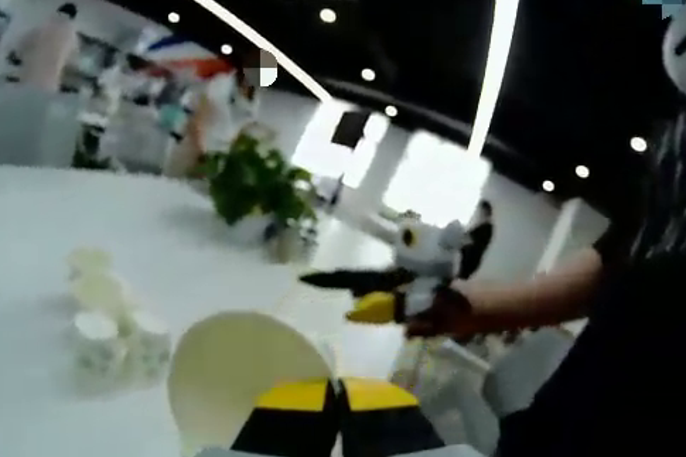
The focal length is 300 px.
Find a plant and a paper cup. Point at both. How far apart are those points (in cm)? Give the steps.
Plant: at (251, 180), depth ≈ 76.8 cm
Paper cup: at (235, 354), depth ≈ 10.2 cm
Gap across the image ≈ 28.0 cm
Depth gap = 76.8 - 10.2 = 66.6 cm
Distance = √(gap across the image² + depth gap²) = √(28.0² + 66.6²) = 72.2 cm
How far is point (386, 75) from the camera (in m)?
3.930
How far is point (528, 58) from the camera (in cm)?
194.2
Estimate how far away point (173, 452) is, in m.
0.232
